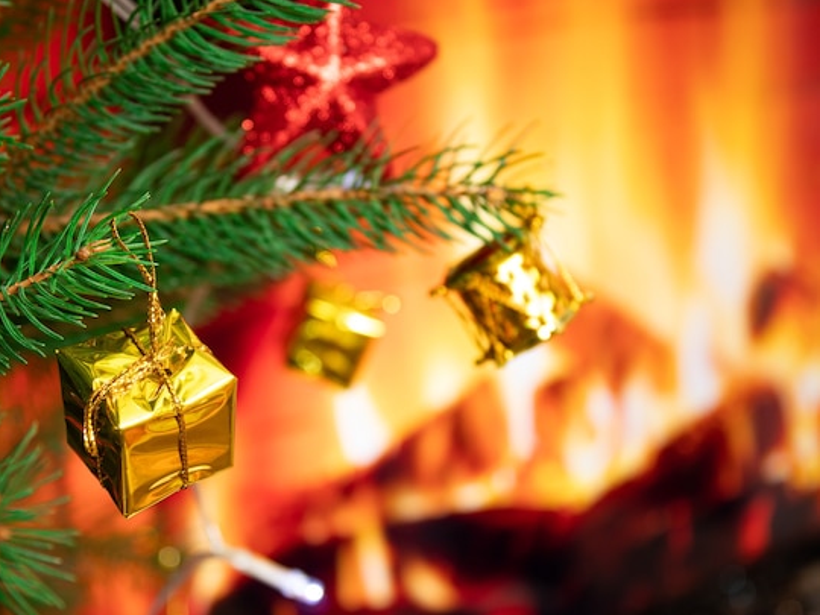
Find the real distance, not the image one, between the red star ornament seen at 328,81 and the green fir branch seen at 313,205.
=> 31mm
